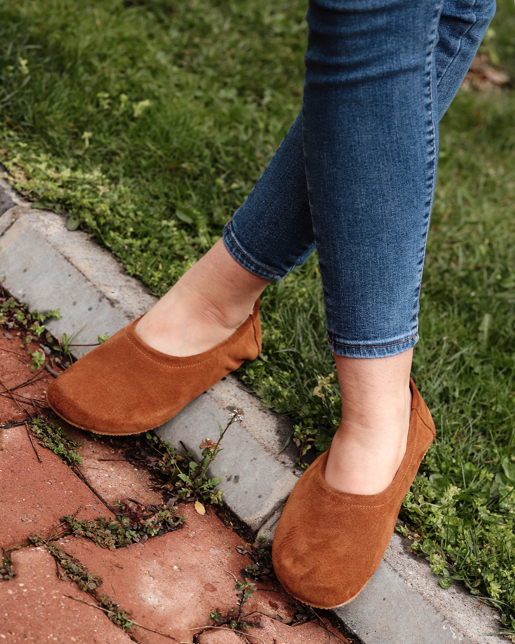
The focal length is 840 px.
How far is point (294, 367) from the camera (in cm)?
93.2
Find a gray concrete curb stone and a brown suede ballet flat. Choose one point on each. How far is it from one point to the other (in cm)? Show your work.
Gray concrete curb stone: at (239, 449), depth ≈ 83.4 cm
Brown suede ballet flat: at (343, 525), depth ≈ 72.4 cm
Difference across the image ≈ 10.4 cm
Depth difference = 83.4 − 72.4 = 11.0 cm
Total distance = √(difference across the image² + depth difference²) = √(10.4² + 11.0²) = 15.1 cm
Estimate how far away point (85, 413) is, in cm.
78.0
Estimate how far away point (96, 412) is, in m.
0.783
